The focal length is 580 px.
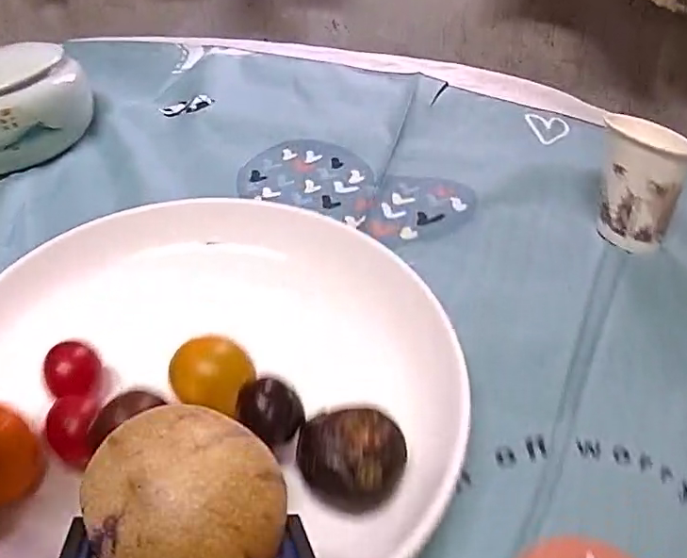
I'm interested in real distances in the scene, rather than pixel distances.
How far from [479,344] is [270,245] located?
0.13 meters

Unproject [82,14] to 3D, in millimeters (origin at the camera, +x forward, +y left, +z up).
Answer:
(1089, 520, 607)

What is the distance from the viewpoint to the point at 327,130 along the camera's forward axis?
46.8 centimetres

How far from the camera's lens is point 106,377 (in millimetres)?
266

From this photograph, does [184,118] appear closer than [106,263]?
No

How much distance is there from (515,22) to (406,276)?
843 mm

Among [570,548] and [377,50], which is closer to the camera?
[570,548]

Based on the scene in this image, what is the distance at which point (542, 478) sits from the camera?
0.25 m

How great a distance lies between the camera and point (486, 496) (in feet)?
0.79

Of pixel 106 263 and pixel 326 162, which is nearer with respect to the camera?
pixel 106 263

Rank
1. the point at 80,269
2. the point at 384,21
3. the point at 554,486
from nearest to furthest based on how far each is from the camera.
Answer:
the point at 554,486
the point at 80,269
the point at 384,21

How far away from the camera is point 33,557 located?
7.46 inches

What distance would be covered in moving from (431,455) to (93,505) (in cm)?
15.4

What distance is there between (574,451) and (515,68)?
0.89 meters

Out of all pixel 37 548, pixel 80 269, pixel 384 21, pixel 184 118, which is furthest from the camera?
pixel 384 21

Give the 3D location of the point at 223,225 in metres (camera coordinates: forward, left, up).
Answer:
(0.332, 0.068, 0.032)

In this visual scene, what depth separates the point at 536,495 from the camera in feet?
0.79

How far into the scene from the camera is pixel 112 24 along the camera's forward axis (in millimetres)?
1099

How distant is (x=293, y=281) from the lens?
1.035 feet

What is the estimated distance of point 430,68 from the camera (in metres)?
0.57

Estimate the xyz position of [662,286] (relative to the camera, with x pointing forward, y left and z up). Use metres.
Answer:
(0.357, -0.222, 0.006)

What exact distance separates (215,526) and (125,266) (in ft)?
0.80

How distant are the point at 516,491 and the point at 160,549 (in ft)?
0.62
